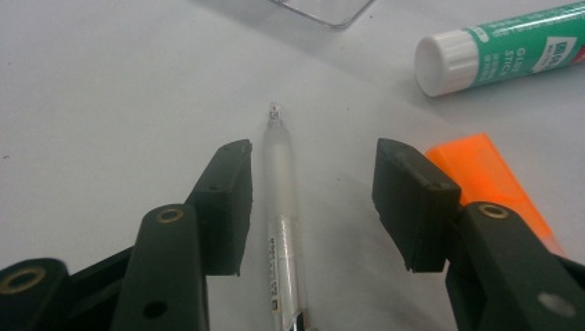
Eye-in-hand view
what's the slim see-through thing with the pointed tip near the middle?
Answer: a pen or mechanical pencil
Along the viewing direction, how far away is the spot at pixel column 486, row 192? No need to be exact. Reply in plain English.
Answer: Around 10 centimeters.
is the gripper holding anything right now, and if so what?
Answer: nothing, its fingers are open
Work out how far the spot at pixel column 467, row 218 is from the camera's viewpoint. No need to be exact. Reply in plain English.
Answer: Somewhere near 7 centimeters.
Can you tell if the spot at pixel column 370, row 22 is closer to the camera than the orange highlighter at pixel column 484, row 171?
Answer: no
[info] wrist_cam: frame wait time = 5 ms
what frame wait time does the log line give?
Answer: the log gives a frame wait time of 5 ms.
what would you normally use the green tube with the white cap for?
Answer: gluing paper together
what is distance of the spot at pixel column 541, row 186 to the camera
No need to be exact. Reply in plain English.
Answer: It's about 12 centimeters away.
